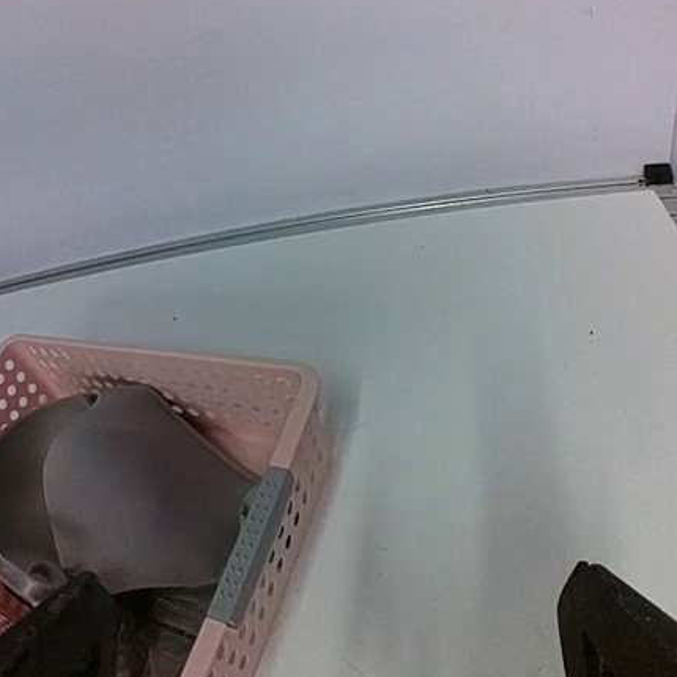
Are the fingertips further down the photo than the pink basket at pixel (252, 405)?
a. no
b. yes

b. yes

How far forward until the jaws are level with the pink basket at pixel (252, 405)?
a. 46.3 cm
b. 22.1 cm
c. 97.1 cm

b. 22.1 cm

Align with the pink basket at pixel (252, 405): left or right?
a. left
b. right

a. left

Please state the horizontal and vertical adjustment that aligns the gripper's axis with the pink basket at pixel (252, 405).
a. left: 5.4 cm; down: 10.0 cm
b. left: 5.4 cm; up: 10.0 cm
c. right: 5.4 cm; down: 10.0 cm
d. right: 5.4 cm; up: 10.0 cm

a. left: 5.4 cm; down: 10.0 cm

